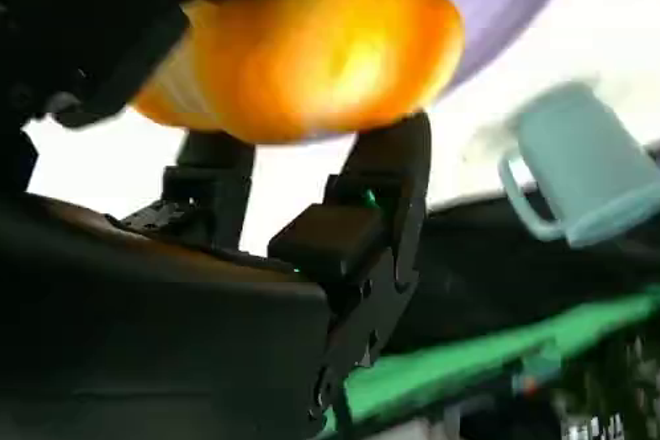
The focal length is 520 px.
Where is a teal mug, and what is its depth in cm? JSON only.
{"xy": [601, 187], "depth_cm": 33.4}
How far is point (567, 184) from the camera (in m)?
0.350
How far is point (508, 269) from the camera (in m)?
0.747
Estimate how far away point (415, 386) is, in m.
0.797
